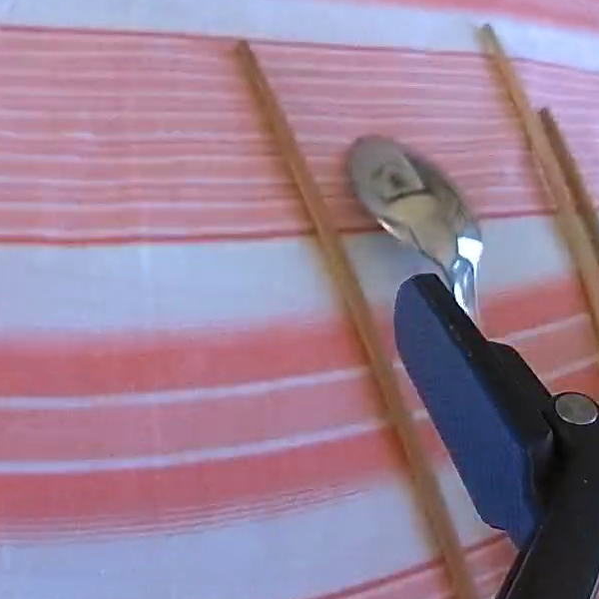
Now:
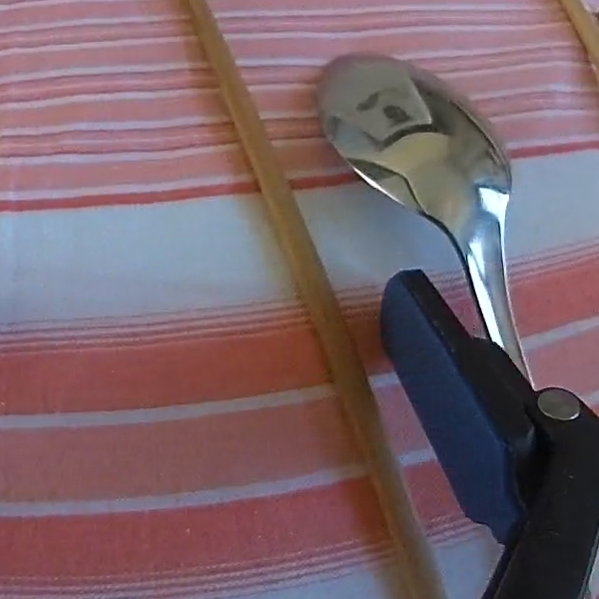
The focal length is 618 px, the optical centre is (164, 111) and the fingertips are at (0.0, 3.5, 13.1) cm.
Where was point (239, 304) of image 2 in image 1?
[310, 313]
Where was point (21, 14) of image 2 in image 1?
[129, 81]
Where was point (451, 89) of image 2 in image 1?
[437, 166]
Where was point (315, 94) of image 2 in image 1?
[346, 165]
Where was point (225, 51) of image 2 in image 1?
[287, 128]
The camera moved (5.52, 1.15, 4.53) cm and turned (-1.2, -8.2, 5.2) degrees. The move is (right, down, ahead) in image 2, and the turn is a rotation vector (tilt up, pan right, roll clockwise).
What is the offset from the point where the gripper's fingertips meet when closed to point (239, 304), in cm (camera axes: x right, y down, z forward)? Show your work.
Match in image 1: (310, 313)
Lens distortion: significant, but it mostly cancels in the depth
Corrected for the turn = (310, 313) rotated by (1.2, 8.2, -5.2) degrees = (424, 289)
Disparity in x = 424 - 239 = 185 px
Pixels from centre = 424 - 164 = 260 px
Depth = (focal length * move right - pixels from centre * move ahead) / disparity = (618 * 5.52 - 260 * 4.53) / 185 = (3411.36 - 1177.8) / 185 = 2233.56 / 185 = 12.1 cm
Right of the camera = (x - centre x) * depth / focal length = (239 - 164) * 12.1 / 618 = 1.5 cm
Down from the camera = (y - centre y) * depth / focal length = (304 - 111) * 12.1 / 618 = 3.8 cm
Offset = (right, down, depth) - fingertips = (1.5, 3.8, 12.1) - (0.0, 3.5, 13.1) = (1.5, 0.3, -1.0) cm
Between the fingers? yes
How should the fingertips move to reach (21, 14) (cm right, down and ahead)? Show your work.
Match in image 1: (129, 81)
Lens distortion: small
Corrected for the turn = (129, 81) rotated by (1.2, 8.2, -5.2) degrees = (214, 67)
Disparity in x = 214 - 21 = 193 px
Pixels from centre = 214 - 164 = 50 px
Depth = (focal length * move right - pixels from centre * move ahead) / disparity = (618 * 5.52 - 50 * 4.53) / 193 = (3411.36 - 226.5) / 193 = 3184.86 / 193 = 16.5 cm
Right of the camera = (x - centre x) * depth / focal length = (21 - 164) * 16.5 / 618 = -3.8 cm
Down from the camera = (y - centre y) * depth / focal length = (14 - 111) * 16.5 / 618 = -2.6 cm
Offset = (right, down, depth) - fingertips = (-3.8, -2.6, 16.5) - (0.0, 3.5, 13.1) = (-3.8, -6.1, 3.4) cm
Between the fingers? no
